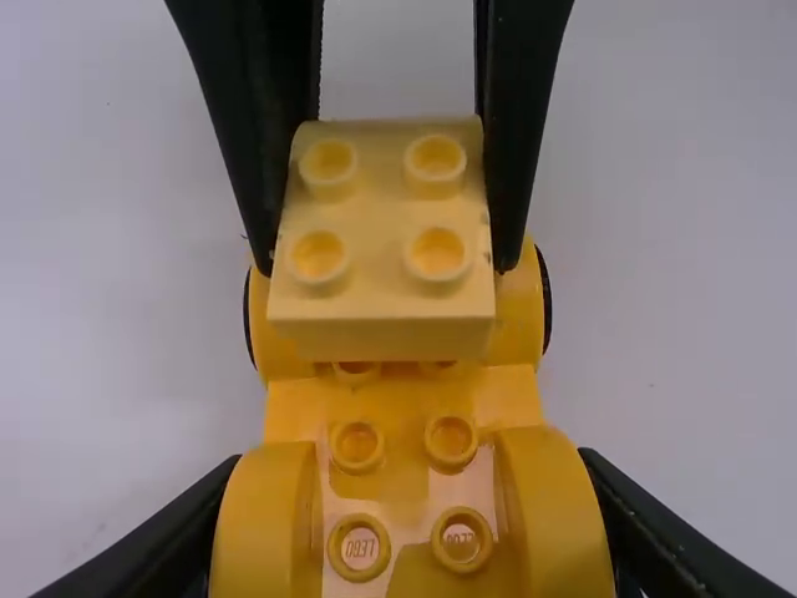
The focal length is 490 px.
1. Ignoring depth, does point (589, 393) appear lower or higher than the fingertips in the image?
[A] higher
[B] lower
A
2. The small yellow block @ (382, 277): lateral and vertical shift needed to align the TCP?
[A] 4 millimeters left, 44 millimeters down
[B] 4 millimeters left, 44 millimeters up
B
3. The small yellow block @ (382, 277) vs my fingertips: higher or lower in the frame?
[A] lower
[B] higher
B
